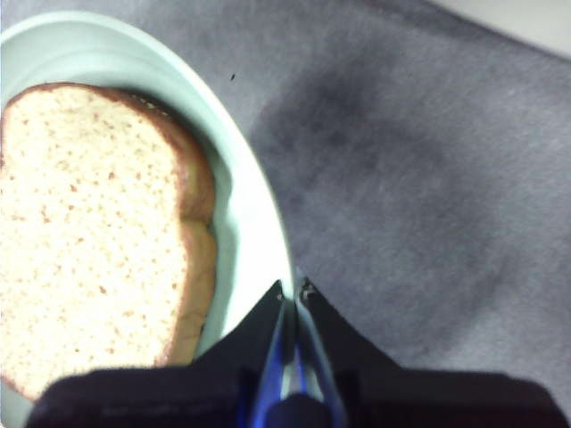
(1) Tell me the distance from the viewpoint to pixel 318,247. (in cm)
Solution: It's roughly 27 centimeters from the lens.
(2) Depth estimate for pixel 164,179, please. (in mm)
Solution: Its depth is about 152 millimeters.
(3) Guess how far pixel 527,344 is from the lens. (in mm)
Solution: It's 215 millimeters away.
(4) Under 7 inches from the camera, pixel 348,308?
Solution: no
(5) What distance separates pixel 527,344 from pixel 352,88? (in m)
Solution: 0.19 meters or so.
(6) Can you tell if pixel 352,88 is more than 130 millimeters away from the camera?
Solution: yes
